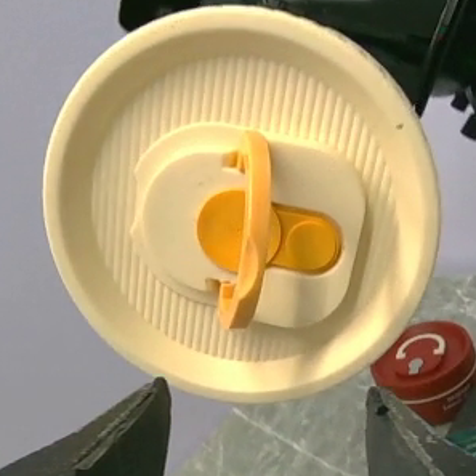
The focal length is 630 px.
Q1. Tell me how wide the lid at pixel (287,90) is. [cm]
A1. 11.2 cm

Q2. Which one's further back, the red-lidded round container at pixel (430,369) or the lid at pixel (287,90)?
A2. the red-lidded round container

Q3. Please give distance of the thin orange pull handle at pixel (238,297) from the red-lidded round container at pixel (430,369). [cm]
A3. 52.9 cm

